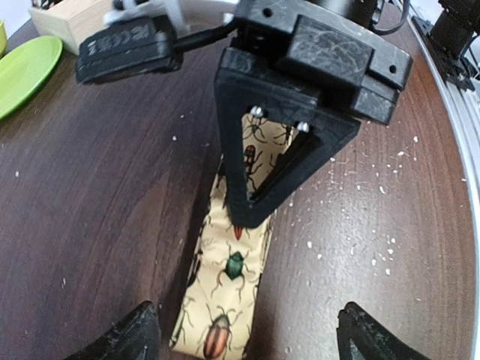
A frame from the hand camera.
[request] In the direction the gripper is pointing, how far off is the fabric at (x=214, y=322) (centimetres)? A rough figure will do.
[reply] 1
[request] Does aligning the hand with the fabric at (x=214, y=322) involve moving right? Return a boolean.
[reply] false
